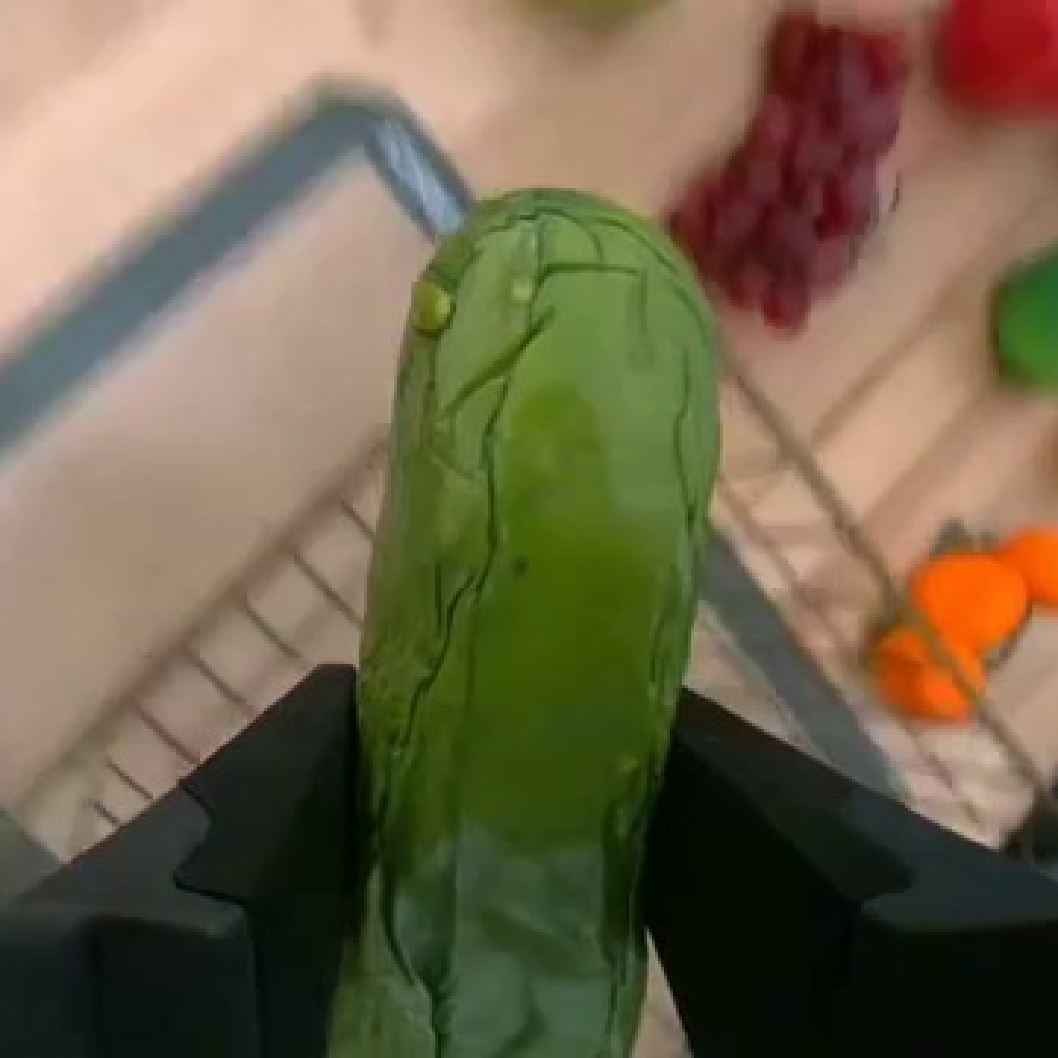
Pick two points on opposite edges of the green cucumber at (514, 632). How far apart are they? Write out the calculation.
Physical size ≈ 2.8 cm
Endpoints: (369, 612), (690, 657)
Apparent size = √((690 − 369)² + (657 − 612)²) = 324 px
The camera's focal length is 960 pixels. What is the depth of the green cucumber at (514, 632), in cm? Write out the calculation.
Distance = focal length × physical size ÷ apparent size = 960 × 2.8 ÷ 324 = 8.3 cm
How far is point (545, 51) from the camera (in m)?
0.356
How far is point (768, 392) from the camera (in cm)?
40.0
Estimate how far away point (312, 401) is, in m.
0.340
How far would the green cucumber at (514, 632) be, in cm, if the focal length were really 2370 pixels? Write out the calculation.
Distance = focal length × physical size ÷ apparent size = 2370 × 2.8 ÷ 324 = 20.5 cm
